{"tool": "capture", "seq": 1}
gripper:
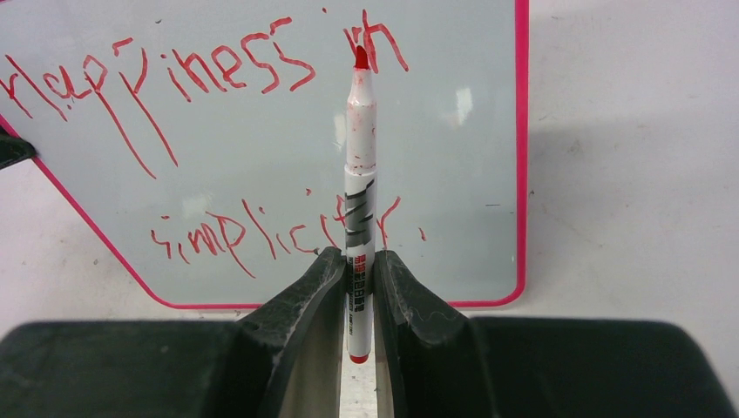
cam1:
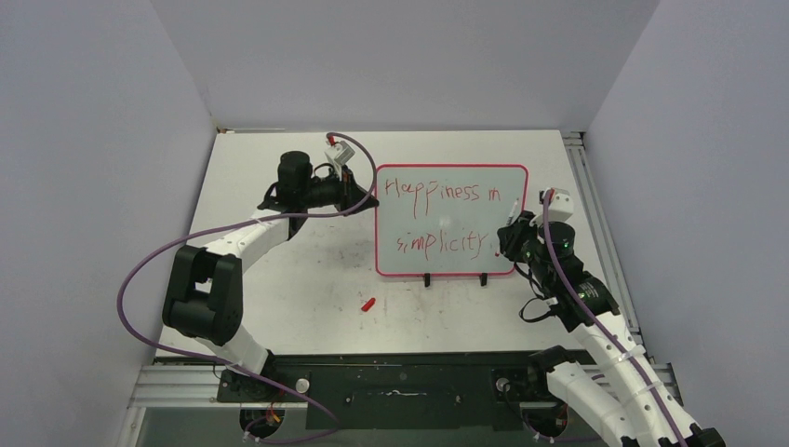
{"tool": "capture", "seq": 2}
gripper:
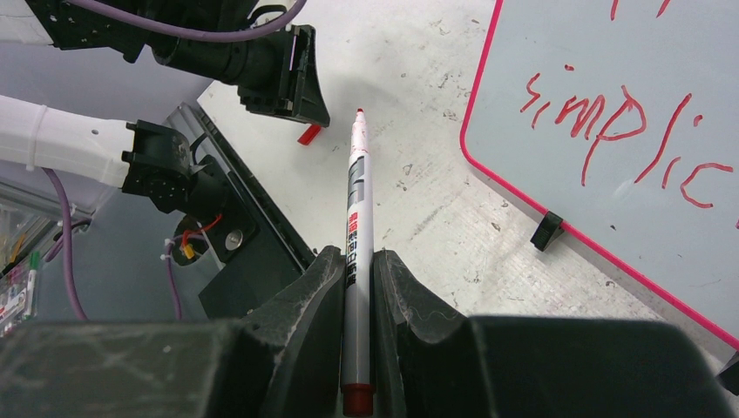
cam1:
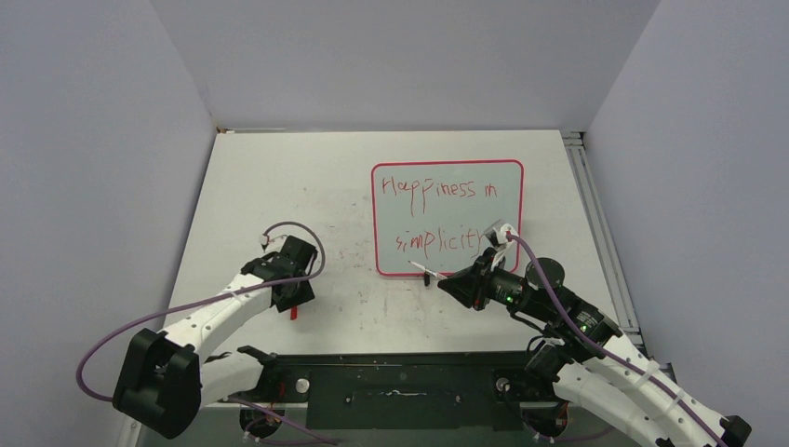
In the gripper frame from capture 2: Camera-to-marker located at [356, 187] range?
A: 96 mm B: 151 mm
B
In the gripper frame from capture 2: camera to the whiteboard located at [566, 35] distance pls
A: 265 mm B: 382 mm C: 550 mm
A
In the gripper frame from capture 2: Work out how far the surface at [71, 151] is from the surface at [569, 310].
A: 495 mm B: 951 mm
A
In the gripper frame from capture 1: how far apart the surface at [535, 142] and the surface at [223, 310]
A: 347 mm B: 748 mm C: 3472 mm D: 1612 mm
A
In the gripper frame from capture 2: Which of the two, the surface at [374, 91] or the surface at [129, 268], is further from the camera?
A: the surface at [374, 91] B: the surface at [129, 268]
B
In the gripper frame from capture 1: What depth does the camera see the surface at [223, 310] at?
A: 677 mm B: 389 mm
B
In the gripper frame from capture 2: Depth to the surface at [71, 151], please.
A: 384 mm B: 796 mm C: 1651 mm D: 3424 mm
A
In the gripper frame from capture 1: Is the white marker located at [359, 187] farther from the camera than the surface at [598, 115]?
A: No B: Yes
A
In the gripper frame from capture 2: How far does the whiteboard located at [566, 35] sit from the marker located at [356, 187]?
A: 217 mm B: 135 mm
A
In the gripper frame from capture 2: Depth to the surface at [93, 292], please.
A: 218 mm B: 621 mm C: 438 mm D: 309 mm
B
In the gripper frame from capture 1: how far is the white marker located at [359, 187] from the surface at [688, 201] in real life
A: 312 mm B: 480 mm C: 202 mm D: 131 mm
A
